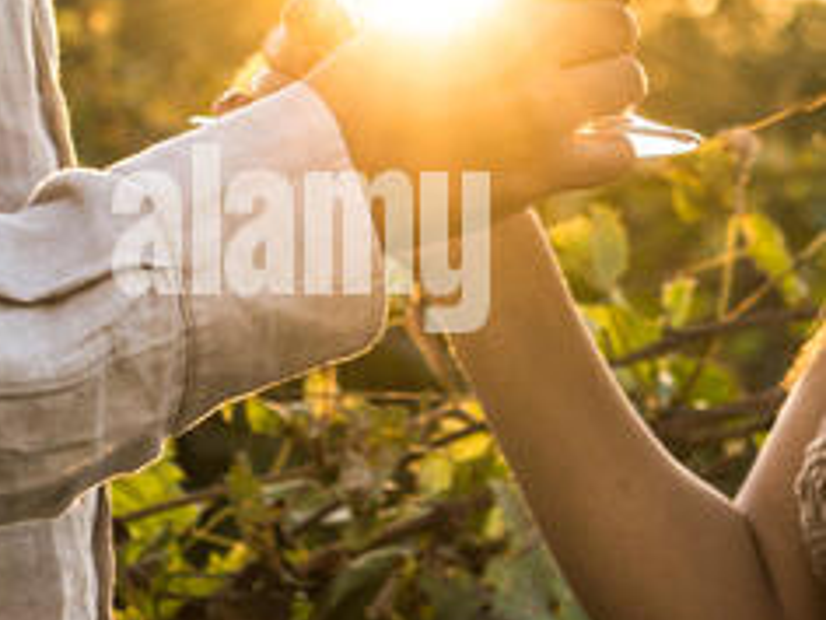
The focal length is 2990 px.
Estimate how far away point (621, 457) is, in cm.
123.1
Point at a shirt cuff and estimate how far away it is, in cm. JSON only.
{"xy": [267, 246], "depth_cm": 93.8}
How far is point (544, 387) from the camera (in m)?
1.219
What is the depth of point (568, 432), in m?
1.221
